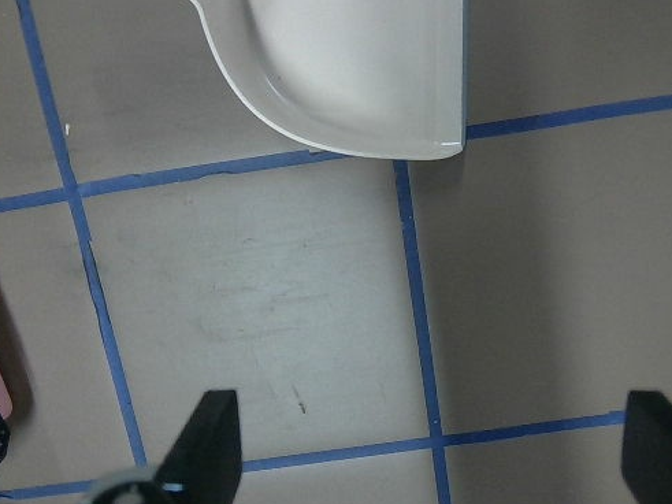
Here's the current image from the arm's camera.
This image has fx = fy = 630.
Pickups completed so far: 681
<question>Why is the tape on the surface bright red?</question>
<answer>The tape is actually blue, not red.</answer>
<question>How far away does the dustpan located at (348,41) sit from the point where this was shot? [cm] Just the number.</question>
<answer>43.0</answer>
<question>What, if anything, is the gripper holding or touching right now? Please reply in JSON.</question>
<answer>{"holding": null, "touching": null}</answer>
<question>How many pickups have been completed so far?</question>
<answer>681 pickups</answer>
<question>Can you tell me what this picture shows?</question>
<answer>It looks down past two dark gripper fingers at a grey surface marked with a grid of blue tape lines, with a white, smooth, curved-edged object at the top and a bit of something pink at the left edge.</answer>
